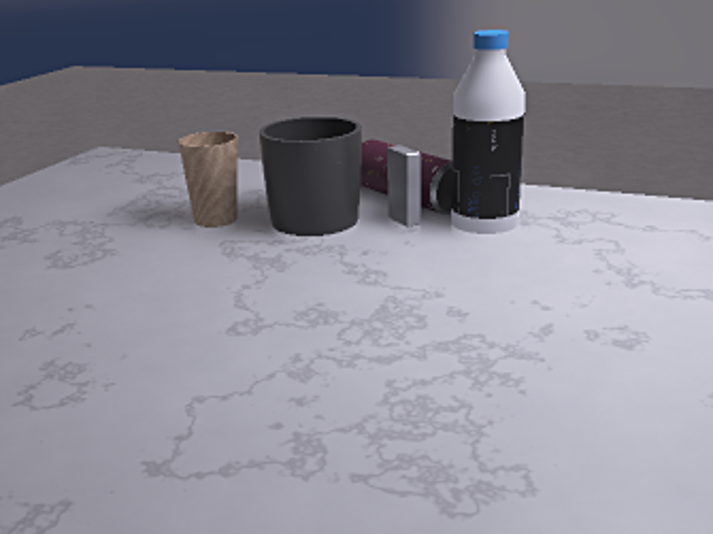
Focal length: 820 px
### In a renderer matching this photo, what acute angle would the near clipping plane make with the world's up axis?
Around 24 degrees

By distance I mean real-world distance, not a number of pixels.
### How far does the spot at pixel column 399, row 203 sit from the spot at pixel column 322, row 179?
Around 0.09 m

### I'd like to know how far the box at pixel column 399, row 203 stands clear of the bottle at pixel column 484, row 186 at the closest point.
Around 0.03 m

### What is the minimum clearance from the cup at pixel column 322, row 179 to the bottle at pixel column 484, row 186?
Around 0.09 m

